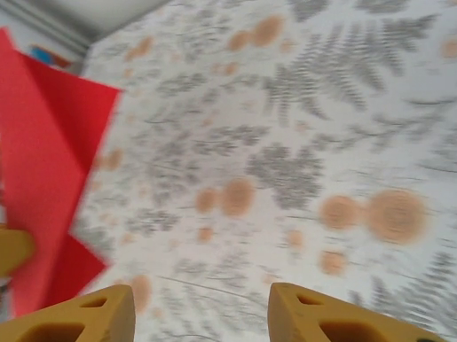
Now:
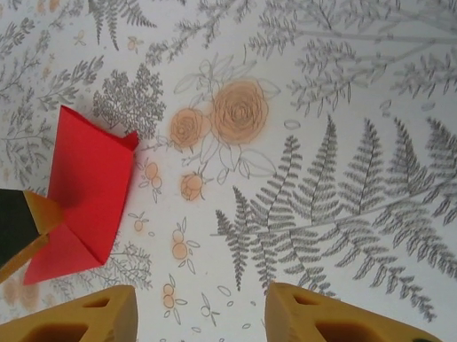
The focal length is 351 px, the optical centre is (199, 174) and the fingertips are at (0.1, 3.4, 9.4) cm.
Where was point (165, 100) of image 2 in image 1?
[323, 183]
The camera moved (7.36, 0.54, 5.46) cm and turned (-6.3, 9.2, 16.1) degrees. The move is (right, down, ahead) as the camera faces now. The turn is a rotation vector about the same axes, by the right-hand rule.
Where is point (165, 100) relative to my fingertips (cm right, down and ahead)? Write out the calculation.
Same point in image 1: (323, 183)
Lens distortion: small
Corrected for the turn = (323, 183) rotated by (6.3, -9.2, -16.1) degrees = (256, 119)
Disparity in x = 256 − 165 = 91 px
Pixels from centre = 256 − 199 = 57 px
Depth = (focal length × move right − pixels from centre × move ahead) / disparity = (351 × 7.36 − 57 × 5.46) / 91 = (2583.36 − 311.22) / 91 = 2272.14 / 91 = 25.0 cm
Right of the camera = (x − centre x) × depth / focal length = (165 − 199) × 25.0 / 351 = -2.4 cm
Down from the camera = (y − centre y) × depth / focal length = (100 − 174) × 25.0 / 351 = -5.3 cm
Offset = (right, down, depth) − fingertips = (-2.4, -5.3, 25.0) − (0.1, 3.4, 9.4) = (-2.5, -8.7, 15.6) cm
Between the fingers? no
